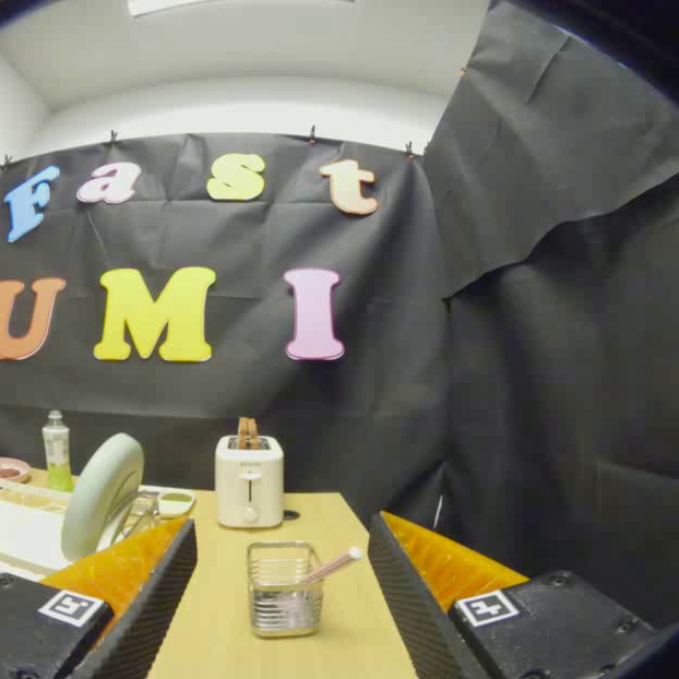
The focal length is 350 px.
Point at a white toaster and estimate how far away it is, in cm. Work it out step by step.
Position in the image: (247, 465)
Edge pixels: (215, 481), (283, 481)
Span in the image = 283 − 215 = 68 px
True span ≈ 11.4 cm
Distance = focal length × true span / span in the image = 350 × 11.4 / 68 = 58.7 cm
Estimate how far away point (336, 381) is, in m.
0.94
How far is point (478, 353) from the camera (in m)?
0.79
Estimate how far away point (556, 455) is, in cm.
49.7
